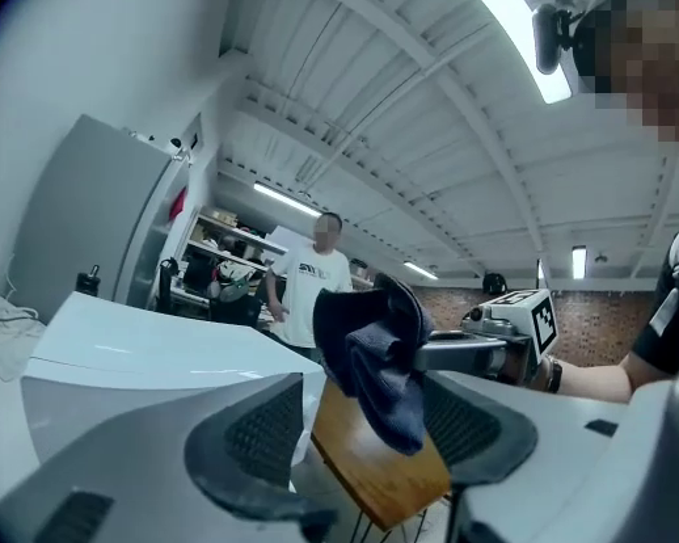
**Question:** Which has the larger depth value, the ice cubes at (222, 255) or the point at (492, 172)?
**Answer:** Can't see any ice cubes.

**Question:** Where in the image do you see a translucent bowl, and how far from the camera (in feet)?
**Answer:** Not in frame.

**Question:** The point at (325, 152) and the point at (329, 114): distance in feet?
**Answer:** 1.5

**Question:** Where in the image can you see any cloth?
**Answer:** (370, 362)

